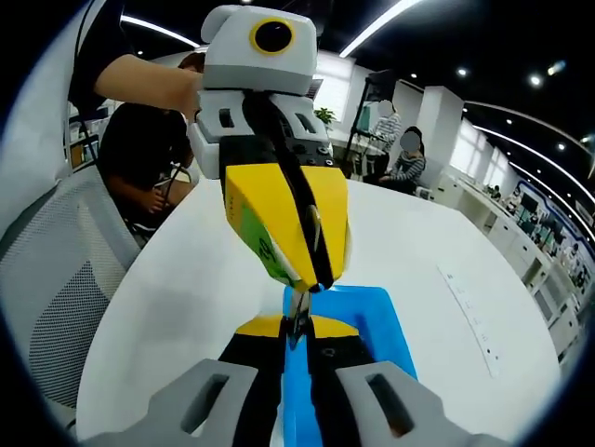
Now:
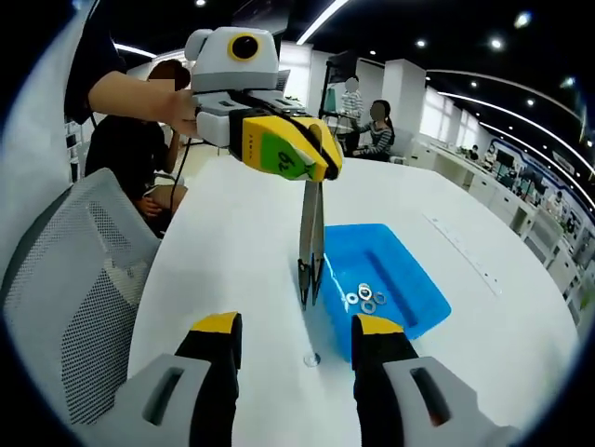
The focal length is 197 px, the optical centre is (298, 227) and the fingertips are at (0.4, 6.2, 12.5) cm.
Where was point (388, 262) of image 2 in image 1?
[377, 335]
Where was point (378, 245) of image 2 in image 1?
[372, 312]
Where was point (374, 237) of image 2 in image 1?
[370, 303]
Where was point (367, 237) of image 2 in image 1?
[363, 302]
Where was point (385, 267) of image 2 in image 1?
[372, 339]
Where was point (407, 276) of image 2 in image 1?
[393, 358]
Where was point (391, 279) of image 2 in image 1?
[376, 357]
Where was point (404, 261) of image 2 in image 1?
[395, 343]
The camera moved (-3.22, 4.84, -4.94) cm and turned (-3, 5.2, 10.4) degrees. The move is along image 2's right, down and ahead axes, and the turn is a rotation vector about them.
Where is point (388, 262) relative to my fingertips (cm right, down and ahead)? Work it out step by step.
In image 1: (377, 335)
Lens distortion: too large to triangulate
Depth ≈ 25.3 cm
Right of the camera ≈ 12.6 cm
Down from the camera ≈ 4.8 cm
From the fingertips = (right, down, depth) − fingertips = (12.6, 4.8, 25.3) − (0.4, 6.2, 12.5) = (12.2, -1.4, 12.8) cm
Is that point where the fingertips would close? no
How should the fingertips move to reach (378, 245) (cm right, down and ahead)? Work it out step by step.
In image 1: (372, 312)
Lens distortion: too large to triangulate
Depth ≈ 27.3 cm
Right of the camera ≈ 11.9 cm
Down from the camera ≈ 2.6 cm
From the fingertips = (right, down, depth) − fingertips = (11.9, 2.6, 27.3) − (0.4, 6.2, 12.5) = (11.5, -3.6, 14.8) cm
Is that point where the fingertips would close? no
